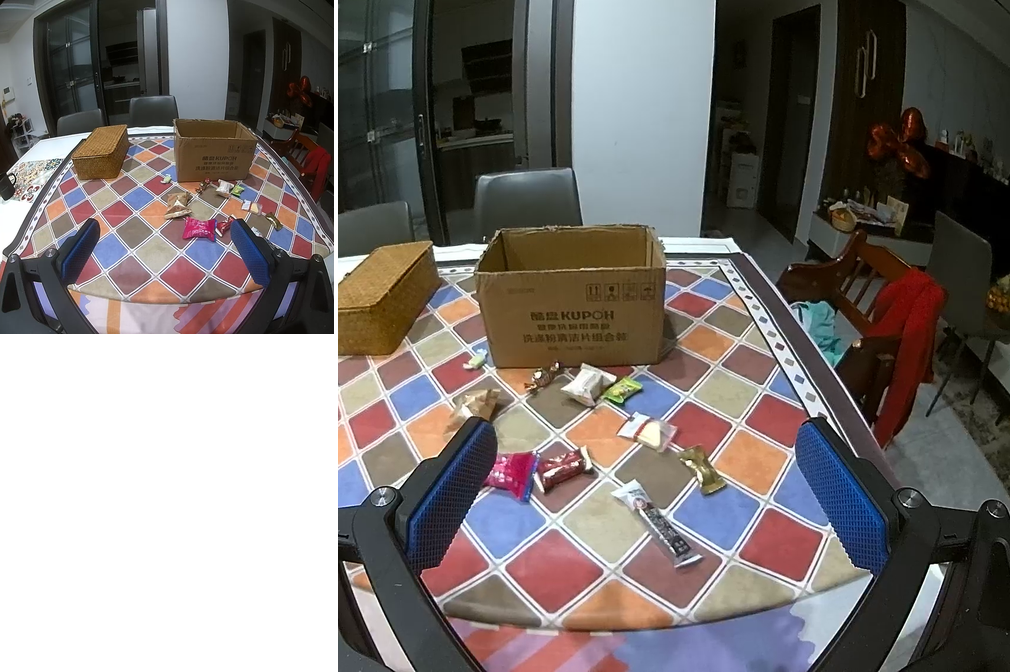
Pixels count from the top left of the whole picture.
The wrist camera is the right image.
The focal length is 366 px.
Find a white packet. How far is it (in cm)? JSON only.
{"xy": [588, 383], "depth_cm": 43.1}
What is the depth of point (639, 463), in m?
0.36
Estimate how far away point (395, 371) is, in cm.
45.4
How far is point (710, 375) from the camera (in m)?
0.49
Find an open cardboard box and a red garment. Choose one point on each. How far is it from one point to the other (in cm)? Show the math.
Open cardboard box: at (576, 294), depth ≈ 42.3 cm
Red garment: at (908, 329), depth ≈ 61.5 cm
Gap in the image plane ≈ 62.6 cm
Depth gap = 61.5 - 42.3 = 19.2 cm
Straight-line distance = √(gap in the image plane² + depth gap²) = √(62.6² + 19.2²) = 65.5 cm
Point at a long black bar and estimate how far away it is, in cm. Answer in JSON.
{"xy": [662, 524], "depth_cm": 28.9}
